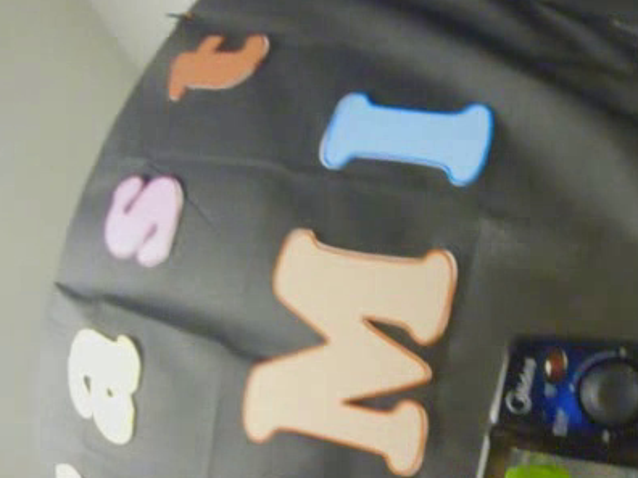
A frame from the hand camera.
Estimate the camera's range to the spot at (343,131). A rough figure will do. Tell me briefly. Roughly 39 inches from the viewpoint.
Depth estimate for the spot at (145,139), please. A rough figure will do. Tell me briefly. I'd say 50 inches.
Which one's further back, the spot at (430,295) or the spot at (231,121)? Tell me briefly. The spot at (231,121) lies farther out.
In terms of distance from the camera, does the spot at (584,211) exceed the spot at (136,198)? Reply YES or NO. NO
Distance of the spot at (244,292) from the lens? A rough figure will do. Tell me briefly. 37 inches or so.
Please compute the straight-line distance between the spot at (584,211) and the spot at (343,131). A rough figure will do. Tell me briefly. They're about 19 inches apart.
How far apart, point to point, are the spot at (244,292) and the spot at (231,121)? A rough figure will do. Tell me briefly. I get 17 inches.
